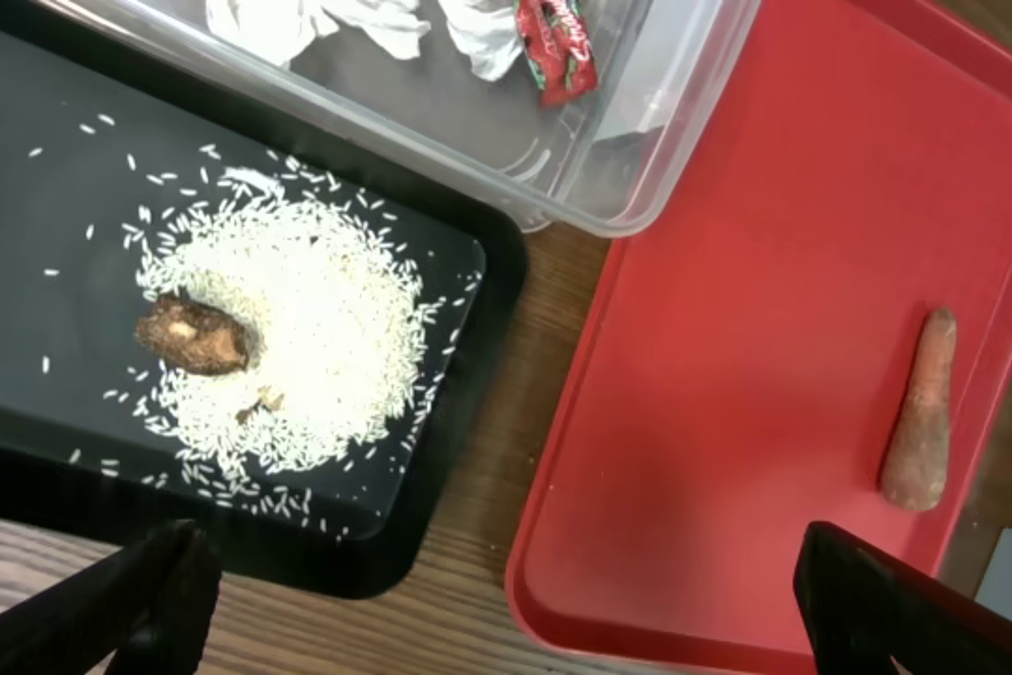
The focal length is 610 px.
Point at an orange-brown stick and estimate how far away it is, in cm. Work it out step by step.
Location: (911, 471)
Edge pixels: (905, 506), (957, 324)
Apparent size = sqrt((957 - 905)^2 + (506 - 324)^2) = 189 px
Physical size ≈ 11.8 cm
Distance from the camera = focal length * physical size / apparent size = 610 * 11.8 / 189 = 38.1 cm
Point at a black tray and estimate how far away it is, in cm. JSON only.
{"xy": [4, 205], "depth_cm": 24.8}
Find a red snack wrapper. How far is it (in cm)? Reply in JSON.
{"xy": [550, 62], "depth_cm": 26.1}
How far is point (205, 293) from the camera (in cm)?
27.1
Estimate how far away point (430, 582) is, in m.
0.324
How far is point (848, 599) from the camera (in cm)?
8.1
